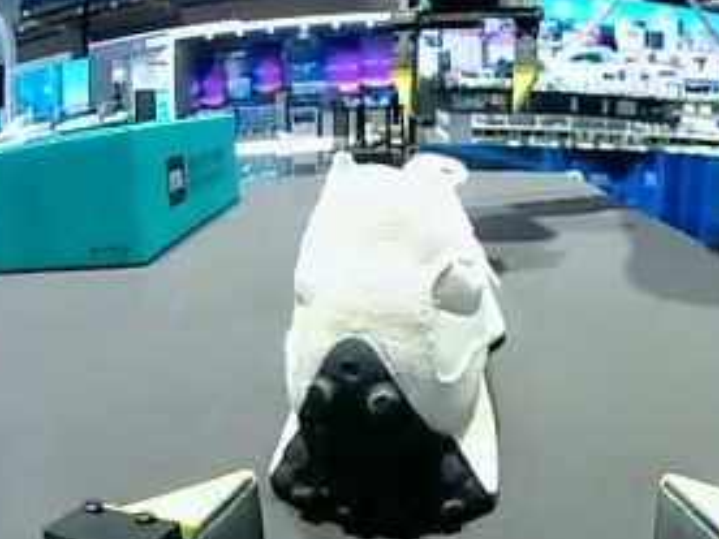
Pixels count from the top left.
Estimate the camera's range to the point at column 582, row 105. The depth is 2.48 m.
Give me the range from the camera to the point at column 655, row 204. Close to 2.49 m.
Please estimate how far the point at column 415, row 74 lies from the point at column 626, row 233. It comes to 0.32 m.
Guess how far the point at column 207, row 97 is from the lens. 5.59 m from the camera.
Please report the distance between the lens and the point at column 472, row 472. Roughly 0.19 m from the viewpoint.
Give me the depth of the point at column 626, row 233. I'd estimate 0.59 m.
How far away does the point at column 415, row 74 sit from the point where this was shot? About 0.47 m.
